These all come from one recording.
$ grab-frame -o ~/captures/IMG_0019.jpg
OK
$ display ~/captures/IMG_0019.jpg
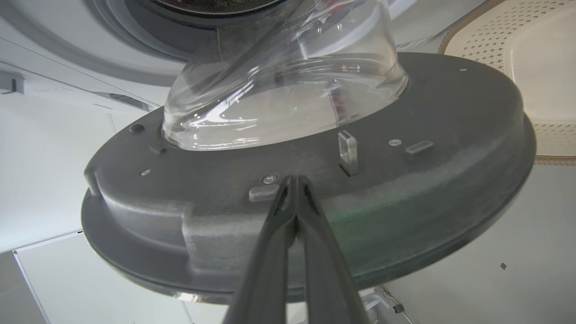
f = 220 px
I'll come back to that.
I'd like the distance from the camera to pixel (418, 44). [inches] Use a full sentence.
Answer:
By my estimate, pixel (418, 44) is 19.1 in from the camera.
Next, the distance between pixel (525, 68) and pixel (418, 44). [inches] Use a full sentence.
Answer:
Pixel (525, 68) and pixel (418, 44) sit about 8.2 in from each other.
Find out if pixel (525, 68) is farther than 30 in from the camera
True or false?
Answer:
false
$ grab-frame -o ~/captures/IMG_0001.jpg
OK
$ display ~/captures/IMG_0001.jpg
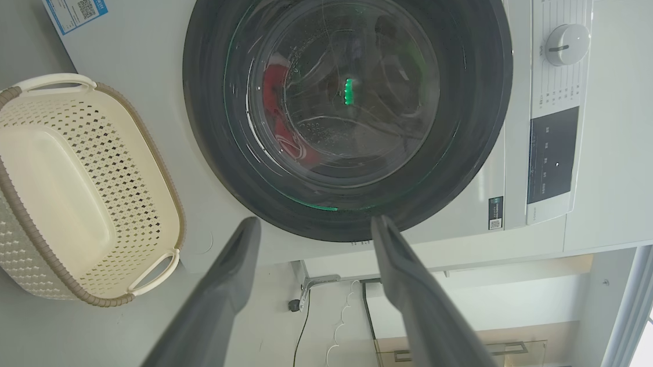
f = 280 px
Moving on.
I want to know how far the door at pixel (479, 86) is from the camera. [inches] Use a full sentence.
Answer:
The door at pixel (479, 86) lies at roughly 16.2 in from the camera.
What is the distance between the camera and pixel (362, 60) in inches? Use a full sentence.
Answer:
Pixel (362, 60) appears at a camera distance of 19.1 in.
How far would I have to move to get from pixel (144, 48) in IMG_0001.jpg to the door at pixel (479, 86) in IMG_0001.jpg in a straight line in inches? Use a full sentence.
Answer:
The distance separating pixel (144, 48) in IMG_0001.jpg and the door at pixel (479, 86) in IMG_0001.jpg is roughly 20.5 in.
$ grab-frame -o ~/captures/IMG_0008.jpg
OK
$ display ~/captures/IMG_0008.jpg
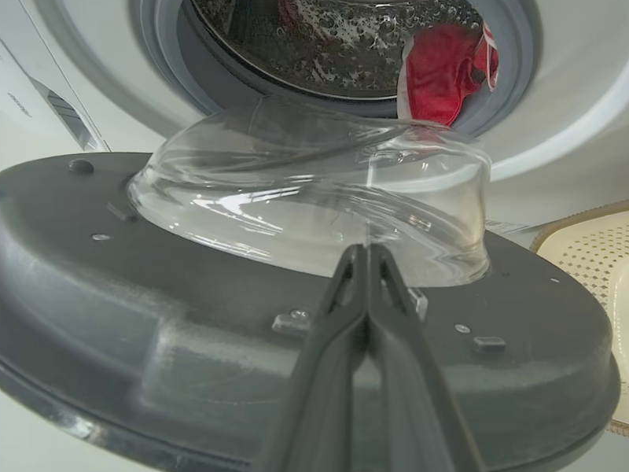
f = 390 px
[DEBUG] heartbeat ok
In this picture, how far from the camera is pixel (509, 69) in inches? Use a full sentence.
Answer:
Measured from the camera, pixel (509, 69) is 12.4 in away.
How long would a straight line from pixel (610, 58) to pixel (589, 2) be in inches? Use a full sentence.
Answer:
The actual distance between pixel (610, 58) and pixel (589, 2) is close to 2.3 in.
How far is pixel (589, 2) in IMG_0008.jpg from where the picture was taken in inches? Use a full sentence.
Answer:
Pixel (589, 2) in IMG_0008.jpg has a depth from the camera of 9.5 in.
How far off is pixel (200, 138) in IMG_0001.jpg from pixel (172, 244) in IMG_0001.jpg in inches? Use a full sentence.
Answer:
In the real scene, pixel (172, 244) in IMG_0001.jpg and pixel (200, 138) in IMG_0001.jpg are separated by 7.9 in, point to point.
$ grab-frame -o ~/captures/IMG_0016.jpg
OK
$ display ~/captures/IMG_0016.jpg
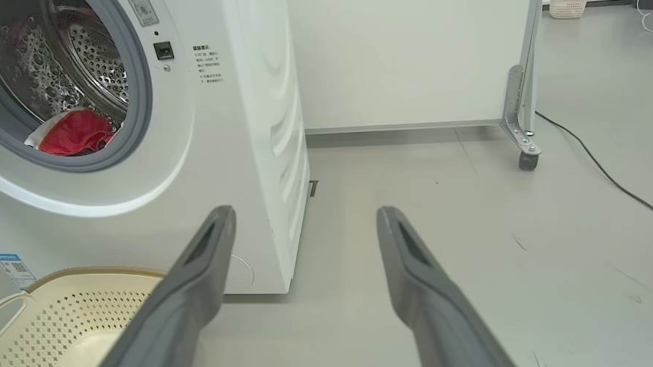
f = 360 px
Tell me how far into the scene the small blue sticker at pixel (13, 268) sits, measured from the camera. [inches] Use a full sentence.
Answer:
By my estimate, the small blue sticker at pixel (13, 268) is 25.8 in from the camera.
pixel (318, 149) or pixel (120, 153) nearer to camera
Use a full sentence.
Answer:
Of pixel (318, 149) and pixel (120, 153), the one in front from the camera's view is pixel (120, 153).
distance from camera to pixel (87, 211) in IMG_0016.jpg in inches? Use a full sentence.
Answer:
The depth at pixel (87, 211) in IMG_0016.jpg is 22.8 in.
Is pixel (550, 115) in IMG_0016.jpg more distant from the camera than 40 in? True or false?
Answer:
true
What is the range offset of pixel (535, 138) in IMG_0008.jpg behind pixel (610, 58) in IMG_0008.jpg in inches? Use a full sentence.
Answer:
Seen from the camera, pixel (535, 138) in IMG_0008.jpg lies further off than pixel (610, 58) in IMG_0008.jpg by about 4.6 in.
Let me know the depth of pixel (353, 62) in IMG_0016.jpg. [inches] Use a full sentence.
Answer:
From the lens, pixel (353, 62) in IMG_0016.jpg is about 41.0 in away.
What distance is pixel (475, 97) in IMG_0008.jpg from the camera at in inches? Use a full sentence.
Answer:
The distance between the camera and pixel (475, 97) in IMG_0008.jpg comes out to 15.0 in.
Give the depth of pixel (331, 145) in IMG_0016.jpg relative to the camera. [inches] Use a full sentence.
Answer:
Pixel (331, 145) in IMG_0016.jpg appears at a camera distance of 49.1 in.
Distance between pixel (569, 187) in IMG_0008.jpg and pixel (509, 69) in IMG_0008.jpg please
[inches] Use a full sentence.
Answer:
The 3D distance between pixel (569, 187) in IMG_0008.jpg and pixel (509, 69) in IMG_0008.jpg comes to 9.1 in.
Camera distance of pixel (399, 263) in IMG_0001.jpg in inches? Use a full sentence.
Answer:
Seen from the camera, pixel (399, 263) in IMG_0001.jpg lies at a depth of 3.2 in.
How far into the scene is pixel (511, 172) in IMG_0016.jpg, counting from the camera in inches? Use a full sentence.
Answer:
Along the camera's viewing axis, pixel (511, 172) in IMG_0016.jpg is 40.9 in out.
